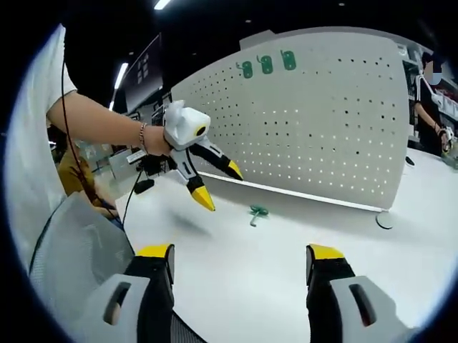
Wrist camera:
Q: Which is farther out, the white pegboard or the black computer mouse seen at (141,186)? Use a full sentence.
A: As for the white pegboard and the black computer mouse seen at (141,186), the farther away is the black computer mouse.
